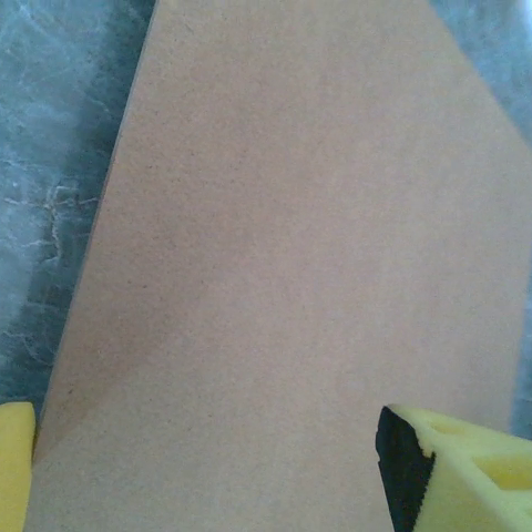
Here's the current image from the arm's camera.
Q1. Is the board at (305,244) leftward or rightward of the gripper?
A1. right

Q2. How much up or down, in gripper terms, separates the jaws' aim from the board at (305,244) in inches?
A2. 0.3 inches up

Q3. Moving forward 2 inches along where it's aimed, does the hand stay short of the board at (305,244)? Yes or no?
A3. yes

